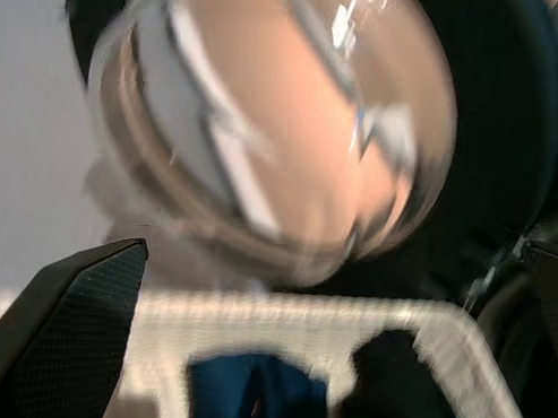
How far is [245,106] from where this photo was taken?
0.31m

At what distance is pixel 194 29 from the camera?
11.55 inches

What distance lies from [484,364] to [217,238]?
0.28 m

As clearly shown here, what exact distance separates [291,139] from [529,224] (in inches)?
7.17

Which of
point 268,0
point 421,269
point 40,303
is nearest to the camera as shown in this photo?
point 40,303

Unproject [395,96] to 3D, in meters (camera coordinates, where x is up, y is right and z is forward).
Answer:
(0.072, 0.075, 0.281)

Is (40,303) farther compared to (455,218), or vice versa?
(455,218)

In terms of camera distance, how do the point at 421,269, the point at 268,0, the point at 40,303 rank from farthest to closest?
the point at 421,269
the point at 268,0
the point at 40,303

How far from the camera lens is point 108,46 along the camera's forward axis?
12.00 inches

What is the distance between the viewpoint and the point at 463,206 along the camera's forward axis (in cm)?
32.3

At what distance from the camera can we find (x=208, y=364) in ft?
1.01

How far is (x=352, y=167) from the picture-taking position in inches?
12.22

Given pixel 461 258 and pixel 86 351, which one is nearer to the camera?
pixel 86 351

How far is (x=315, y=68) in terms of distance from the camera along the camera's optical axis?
28.5 cm

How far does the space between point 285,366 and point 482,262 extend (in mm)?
177

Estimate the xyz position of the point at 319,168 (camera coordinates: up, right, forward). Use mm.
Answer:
(28, 29, 314)

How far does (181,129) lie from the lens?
1.071ft

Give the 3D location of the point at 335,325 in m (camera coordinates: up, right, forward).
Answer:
(-0.098, 0.047, 0.366)

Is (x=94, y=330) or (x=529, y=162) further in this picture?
(x=529, y=162)

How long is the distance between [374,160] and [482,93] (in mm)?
80

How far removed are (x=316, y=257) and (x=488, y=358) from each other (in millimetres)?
215

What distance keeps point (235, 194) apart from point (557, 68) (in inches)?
8.80

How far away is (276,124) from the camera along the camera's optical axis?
307 millimetres
